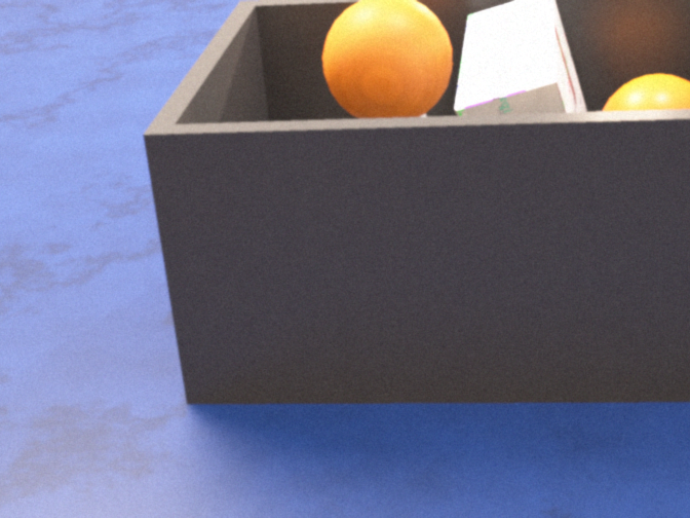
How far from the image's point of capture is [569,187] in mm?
675

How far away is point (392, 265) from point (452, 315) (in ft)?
0.145

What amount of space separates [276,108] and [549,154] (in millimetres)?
319

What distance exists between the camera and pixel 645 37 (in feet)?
2.896

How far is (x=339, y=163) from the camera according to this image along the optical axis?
2.250ft

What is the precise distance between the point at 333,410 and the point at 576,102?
0.249m

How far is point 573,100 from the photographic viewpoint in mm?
789

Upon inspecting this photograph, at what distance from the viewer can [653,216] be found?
0.676 m

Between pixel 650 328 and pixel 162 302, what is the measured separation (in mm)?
343

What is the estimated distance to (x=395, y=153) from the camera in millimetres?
679

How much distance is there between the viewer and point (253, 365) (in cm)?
75.0

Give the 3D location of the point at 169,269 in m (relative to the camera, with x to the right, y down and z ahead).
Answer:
(-0.098, 0.006, 0.728)

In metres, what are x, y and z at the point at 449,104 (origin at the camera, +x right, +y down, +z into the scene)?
(0.074, -0.110, 0.923)

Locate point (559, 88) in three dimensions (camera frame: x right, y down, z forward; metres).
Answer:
(0.117, -0.093, 0.702)

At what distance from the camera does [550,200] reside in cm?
68.0

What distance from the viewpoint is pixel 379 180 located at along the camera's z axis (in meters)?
0.687

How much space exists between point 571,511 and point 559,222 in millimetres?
151
